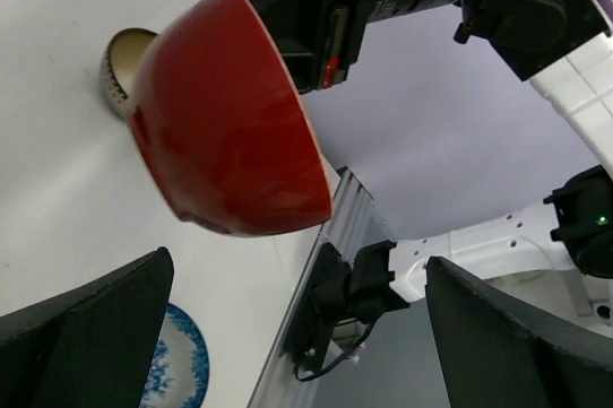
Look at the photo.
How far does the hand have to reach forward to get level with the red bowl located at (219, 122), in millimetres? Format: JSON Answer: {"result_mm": 42}
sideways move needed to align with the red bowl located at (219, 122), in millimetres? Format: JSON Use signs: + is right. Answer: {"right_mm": -28}
